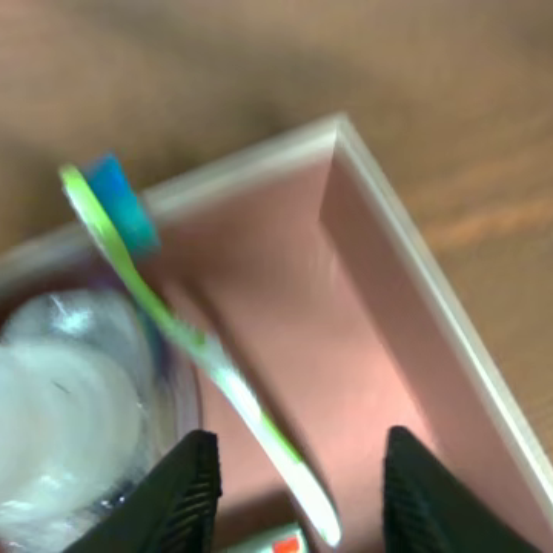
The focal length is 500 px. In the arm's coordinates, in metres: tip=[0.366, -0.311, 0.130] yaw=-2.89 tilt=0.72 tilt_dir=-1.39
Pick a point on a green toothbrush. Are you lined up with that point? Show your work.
Green toothbrush: pixel (295, 481)
Where the gripper would land if lowered straight down: (266, 428)
Error right in the image ≈ 0.014 m
Error up in the image ≈ -0.023 m
Image right, in the arm's axes = (cos(yaw), sin(yaw)) = (cos(-2.89), sin(-2.89)) = (-0.969, -0.249)
Image up, in the arm's axes = (-sin(yaw), cos(yaw)) = (0.249, -0.969)
Move = error right * image right + error up * image up = 0.014 * (-0.969, -0.249) + (-0.023) * (0.249, -0.969) = (-0.019, 0.019) m
Goal = tip + move = (0.366, -0.311) + (-0.019, 0.019) = (0.347, -0.292) m
Length of the move = sqrt((-0.019)^2 + 0.019^2) = 0.027 m
Lined up (within 0.02 m)? 0.027 >= 0.02, so no
